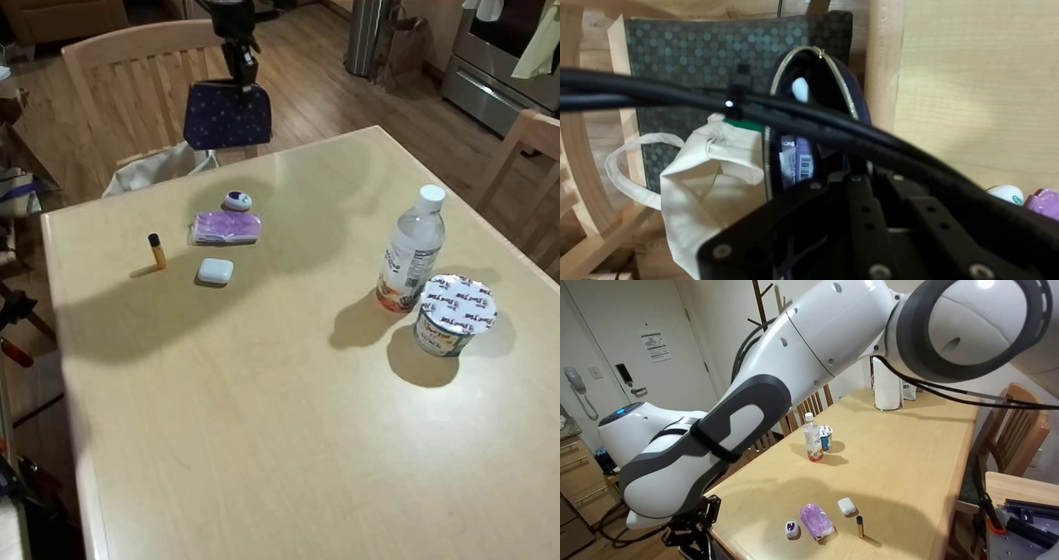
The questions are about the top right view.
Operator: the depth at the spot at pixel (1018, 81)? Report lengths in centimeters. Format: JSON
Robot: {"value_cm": 27.7}
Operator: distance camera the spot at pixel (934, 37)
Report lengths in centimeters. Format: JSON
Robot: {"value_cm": 25.8}
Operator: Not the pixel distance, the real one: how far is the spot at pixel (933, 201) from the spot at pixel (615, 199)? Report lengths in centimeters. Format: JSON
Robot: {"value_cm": 76.6}
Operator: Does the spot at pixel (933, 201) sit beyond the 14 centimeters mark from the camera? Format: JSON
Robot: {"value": false}
